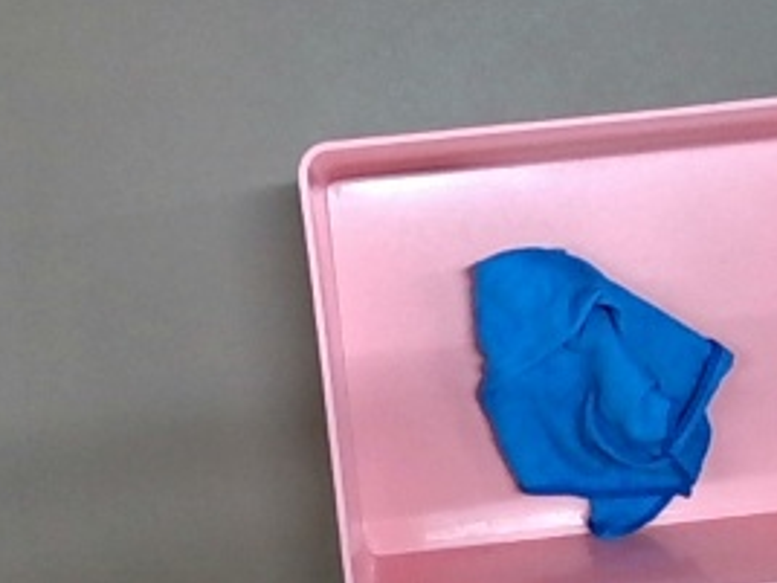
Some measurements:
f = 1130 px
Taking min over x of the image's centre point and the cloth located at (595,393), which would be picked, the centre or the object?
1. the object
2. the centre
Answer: 2. the centre
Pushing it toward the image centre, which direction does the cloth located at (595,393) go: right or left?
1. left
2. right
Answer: 1. left
